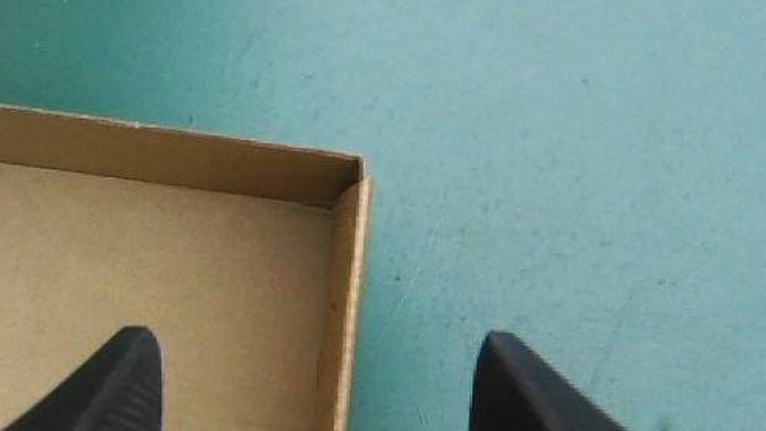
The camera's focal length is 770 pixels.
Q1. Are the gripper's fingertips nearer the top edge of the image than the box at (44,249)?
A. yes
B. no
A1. B.

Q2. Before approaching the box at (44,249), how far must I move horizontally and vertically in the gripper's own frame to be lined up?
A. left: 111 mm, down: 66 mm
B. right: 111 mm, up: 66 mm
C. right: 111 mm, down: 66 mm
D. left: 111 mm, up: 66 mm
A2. A.

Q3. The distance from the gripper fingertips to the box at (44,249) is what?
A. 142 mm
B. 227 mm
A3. B.

